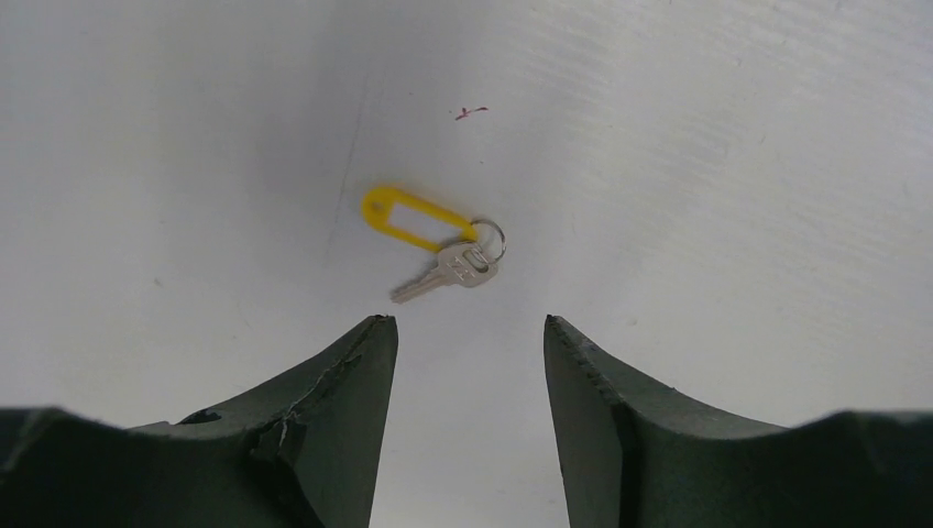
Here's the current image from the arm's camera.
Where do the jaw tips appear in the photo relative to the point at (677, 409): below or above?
Above
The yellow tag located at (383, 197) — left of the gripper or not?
Yes
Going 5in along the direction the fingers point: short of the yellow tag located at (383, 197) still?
No
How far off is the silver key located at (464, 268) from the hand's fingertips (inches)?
2.5in
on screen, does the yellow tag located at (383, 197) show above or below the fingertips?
Above
